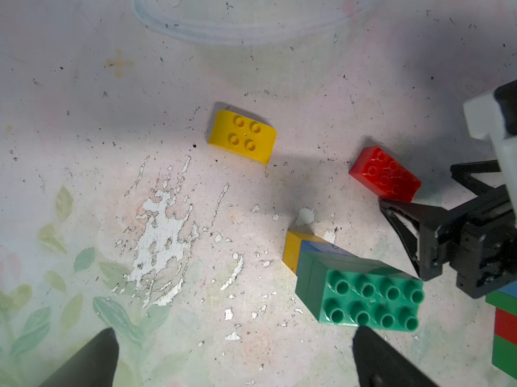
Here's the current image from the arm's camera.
| width of the yellow rounded brick at <243, 137> in scene | 3 cm |
| max dimension of the yellow rounded brick at <243, 137> | 6 cm |
| more remote of the yellow rounded brick at <243, 137> and the green oblong lego brick at <366, 292> | the yellow rounded brick |
